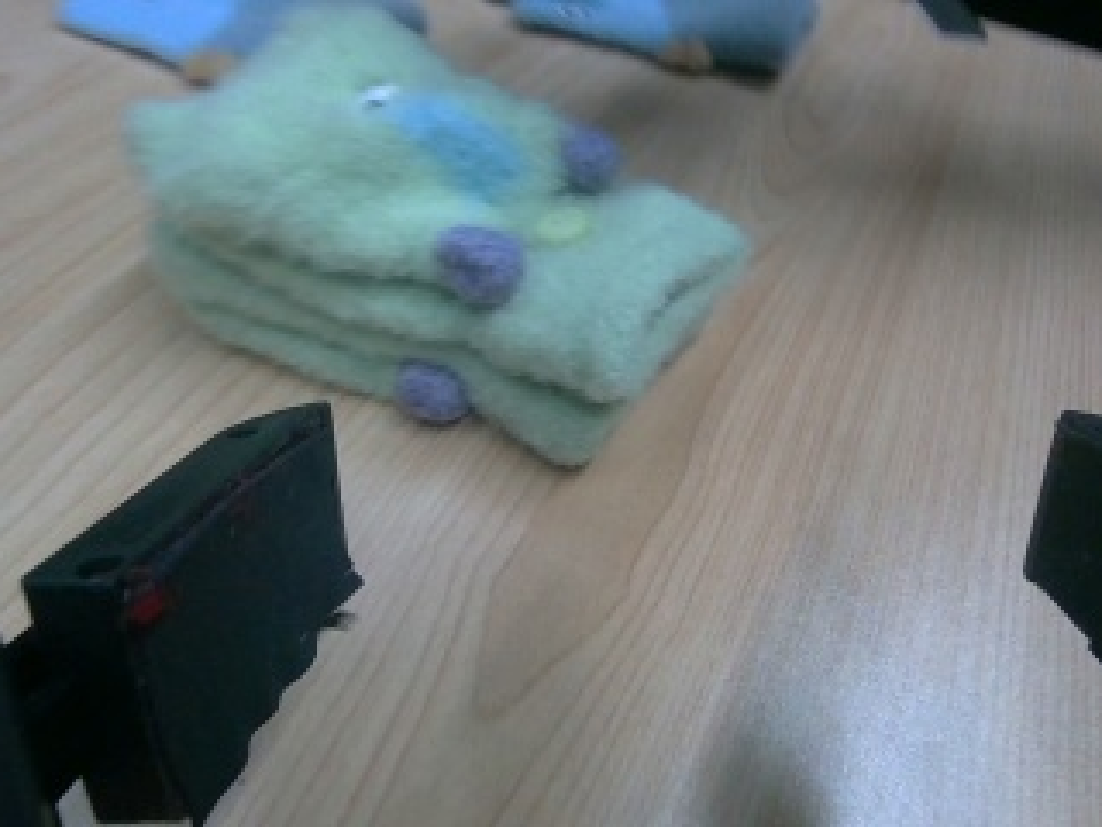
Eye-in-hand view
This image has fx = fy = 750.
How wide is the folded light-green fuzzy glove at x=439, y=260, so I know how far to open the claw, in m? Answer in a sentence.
The breadth of the folded light-green fuzzy glove at x=439, y=260 is about 0.070 meters.
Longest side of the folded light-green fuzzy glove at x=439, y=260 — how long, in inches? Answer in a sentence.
Measured end to end, the folded light-green fuzzy glove at x=439, y=260 is approximately 4.1 inches.
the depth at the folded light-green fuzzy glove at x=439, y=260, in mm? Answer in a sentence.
The folded light-green fuzzy glove at x=439, y=260 is at a depth of 136 millimeters.
